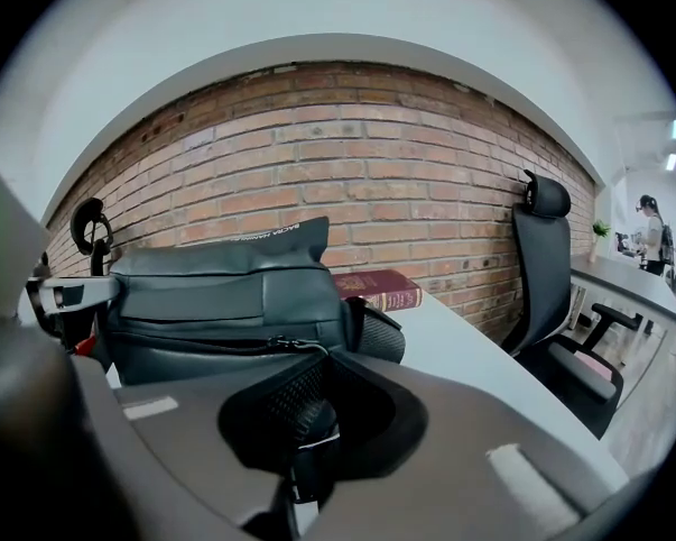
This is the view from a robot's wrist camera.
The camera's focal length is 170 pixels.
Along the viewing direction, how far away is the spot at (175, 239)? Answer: 41.3 cm
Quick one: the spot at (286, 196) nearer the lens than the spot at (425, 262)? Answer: yes
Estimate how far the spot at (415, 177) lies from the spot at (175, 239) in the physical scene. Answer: 76.8 cm
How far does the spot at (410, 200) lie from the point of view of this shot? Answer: 45.0 cm
